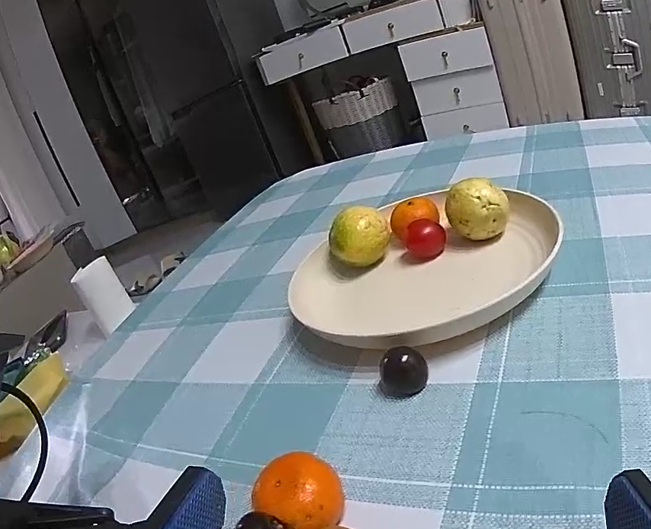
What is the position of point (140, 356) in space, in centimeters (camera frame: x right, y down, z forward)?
(-17.8, 7.9, 41.5)

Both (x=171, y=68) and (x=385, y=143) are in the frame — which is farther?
(x=171, y=68)

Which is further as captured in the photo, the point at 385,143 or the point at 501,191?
the point at 385,143

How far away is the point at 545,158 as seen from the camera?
461mm

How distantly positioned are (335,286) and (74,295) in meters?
1.162

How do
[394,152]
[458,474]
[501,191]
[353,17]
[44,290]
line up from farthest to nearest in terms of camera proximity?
[353,17]
[44,290]
[394,152]
[501,191]
[458,474]

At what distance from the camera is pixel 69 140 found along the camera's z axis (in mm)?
2765

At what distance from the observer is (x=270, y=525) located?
0.153 meters

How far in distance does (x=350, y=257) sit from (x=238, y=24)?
2.007 metres

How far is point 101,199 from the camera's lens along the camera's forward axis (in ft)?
9.668

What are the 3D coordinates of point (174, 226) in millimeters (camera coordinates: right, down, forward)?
(-966, -267, 2881)

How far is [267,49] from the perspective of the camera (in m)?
1.869

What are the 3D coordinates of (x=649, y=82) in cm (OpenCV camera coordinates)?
(108.6, -71.1, 128.5)

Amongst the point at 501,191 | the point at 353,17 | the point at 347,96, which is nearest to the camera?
the point at 501,191

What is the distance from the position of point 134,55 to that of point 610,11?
2263mm

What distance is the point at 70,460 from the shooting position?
31.6cm

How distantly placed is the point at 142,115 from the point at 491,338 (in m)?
2.685

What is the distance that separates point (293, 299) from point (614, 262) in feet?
0.710

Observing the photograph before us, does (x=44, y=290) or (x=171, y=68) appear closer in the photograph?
(x=44, y=290)

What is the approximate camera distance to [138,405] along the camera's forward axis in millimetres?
341

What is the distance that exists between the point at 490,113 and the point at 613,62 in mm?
517

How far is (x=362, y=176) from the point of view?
0.615 meters

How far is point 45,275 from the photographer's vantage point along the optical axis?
3.845 ft
